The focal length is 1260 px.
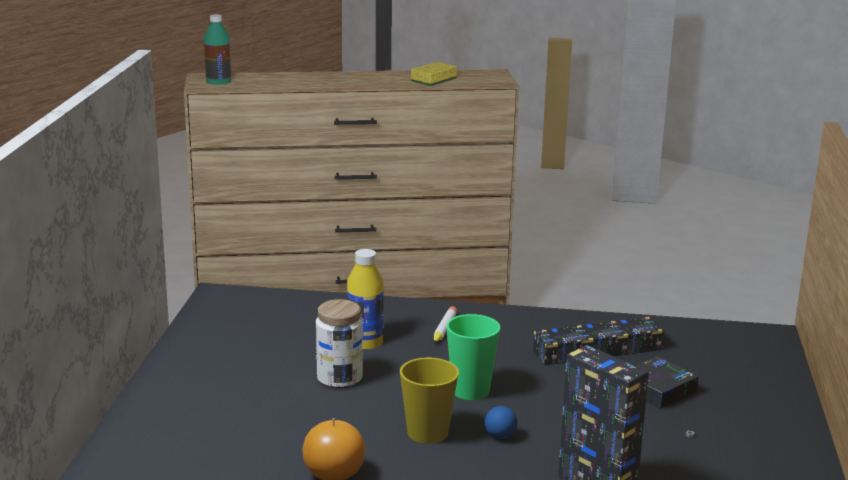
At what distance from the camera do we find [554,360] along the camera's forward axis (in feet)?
6.094

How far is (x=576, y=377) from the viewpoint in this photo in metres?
1.514

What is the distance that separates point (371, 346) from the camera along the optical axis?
1895 millimetres

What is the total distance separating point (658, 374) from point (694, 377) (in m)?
0.050

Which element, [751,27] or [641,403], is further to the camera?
[751,27]

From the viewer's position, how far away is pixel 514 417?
1.651 meters

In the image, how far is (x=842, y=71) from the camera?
4.709m

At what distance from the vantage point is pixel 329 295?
2.068 meters

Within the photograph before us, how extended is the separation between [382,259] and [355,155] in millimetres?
318

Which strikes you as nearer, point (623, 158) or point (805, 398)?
point (805, 398)

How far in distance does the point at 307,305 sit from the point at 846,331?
83.5cm

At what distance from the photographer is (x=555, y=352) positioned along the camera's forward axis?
1853mm

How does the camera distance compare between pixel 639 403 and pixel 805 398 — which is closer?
pixel 639 403

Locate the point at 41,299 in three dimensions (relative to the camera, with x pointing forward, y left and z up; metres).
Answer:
(1.623, 0.493, -0.077)

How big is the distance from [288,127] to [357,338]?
5.485 feet

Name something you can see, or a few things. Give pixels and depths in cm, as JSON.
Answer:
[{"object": "box", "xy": [602, 417], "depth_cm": 149.9}, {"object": "bottle", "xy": [367, 296], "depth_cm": 186.1}]

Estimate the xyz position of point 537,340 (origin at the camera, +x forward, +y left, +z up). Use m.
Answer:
(1.875, -0.169, -0.149)

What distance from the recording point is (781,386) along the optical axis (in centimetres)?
181.1
